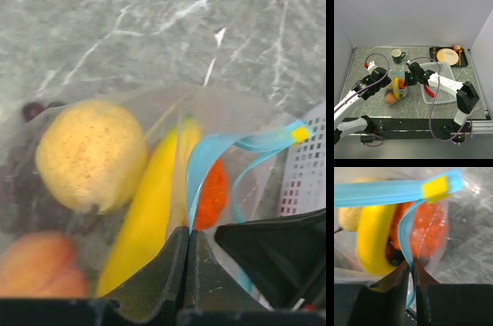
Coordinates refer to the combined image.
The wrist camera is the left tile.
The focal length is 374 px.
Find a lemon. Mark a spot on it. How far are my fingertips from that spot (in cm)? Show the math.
Where the fingertips would meet: pixel (192, 237), depth ≈ 14.9 cm
Lemon: pixel (91, 167), depth ≈ 26.8 cm
Ahead = object depth - fingertip depth = 26.8 - 14.9 = 11.9 cm
Right of the fingertips ≈ -7.7 cm
Down from the fingertips ≈ -3.6 cm
Straight-line distance = √(ahead² + right² + down²) = √(11.9² + (-7.7)² + (-3.6)²) = 14.6 cm
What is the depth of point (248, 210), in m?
0.446
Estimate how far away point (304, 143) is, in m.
0.437
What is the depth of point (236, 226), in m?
0.263
